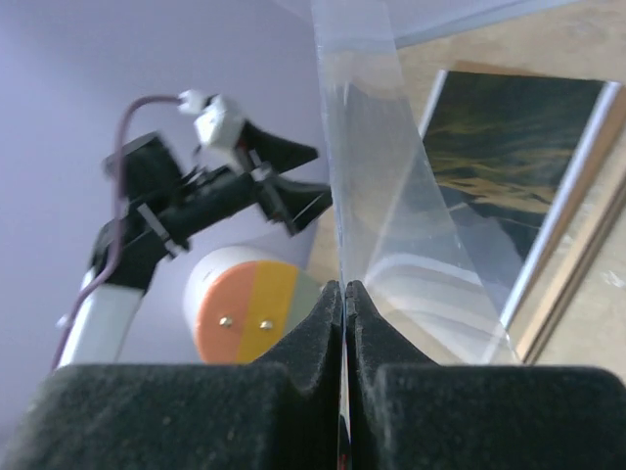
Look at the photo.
depth of point <55, 282> (centimetres): 76.4
camera-to-point <324, 363> distance (centimetres): 7.7
depth reading for point <247, 48> (centimetres): 85.5
